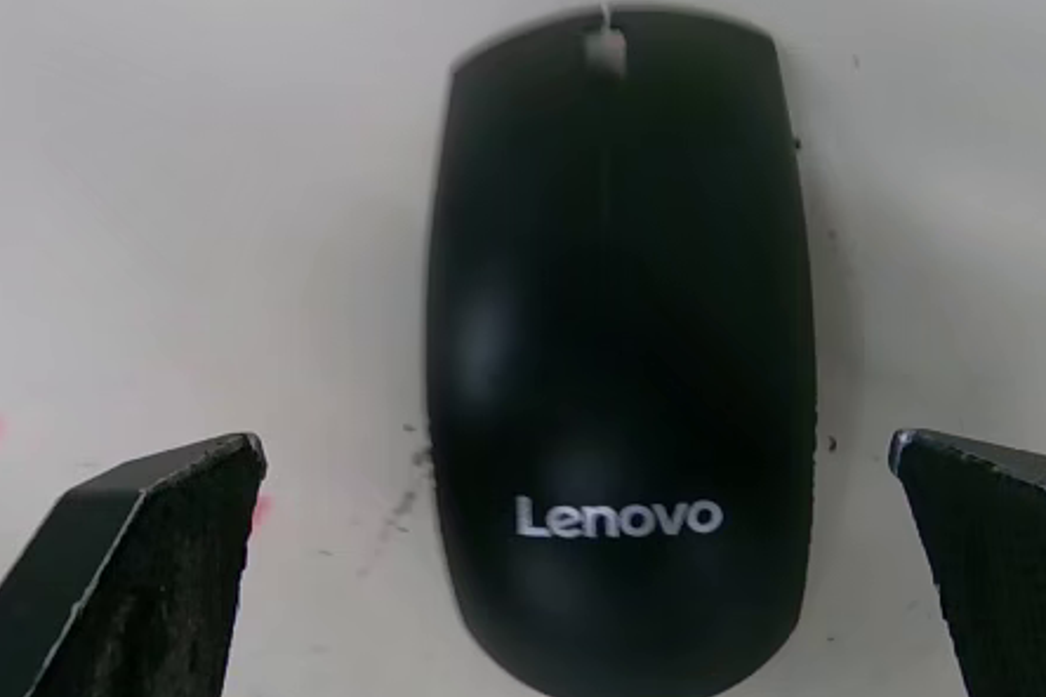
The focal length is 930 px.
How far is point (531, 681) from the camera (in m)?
0.132
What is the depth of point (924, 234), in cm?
14.8
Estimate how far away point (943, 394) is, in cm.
14.0
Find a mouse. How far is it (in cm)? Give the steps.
Pixel: (620, 354)
Endpoints: (425, 357), (813, 357)
Size in pixels = 813 - 425 = 388 px
Real size: about 5.7 cm
Depth = focal length * real size / size in pixels = 930 * 5.7 / 388 = 13.7 cm
